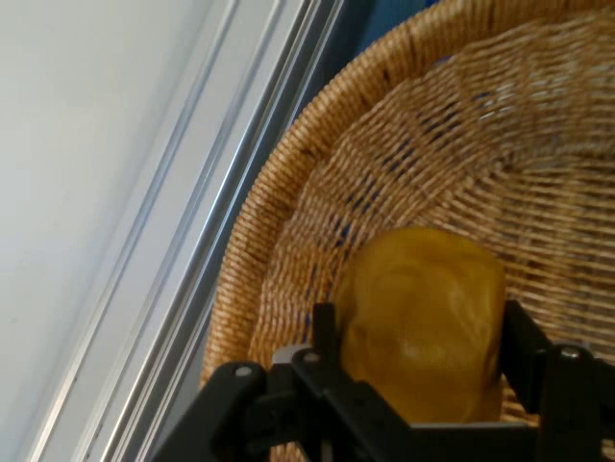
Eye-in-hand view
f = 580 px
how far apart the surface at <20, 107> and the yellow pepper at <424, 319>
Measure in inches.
12 in
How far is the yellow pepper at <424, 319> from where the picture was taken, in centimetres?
16 cm
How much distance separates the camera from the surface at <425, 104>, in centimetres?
24 cm
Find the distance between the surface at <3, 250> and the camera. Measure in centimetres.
36 cm
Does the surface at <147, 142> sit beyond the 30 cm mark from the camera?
Yes
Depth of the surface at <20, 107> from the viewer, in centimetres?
36 cm
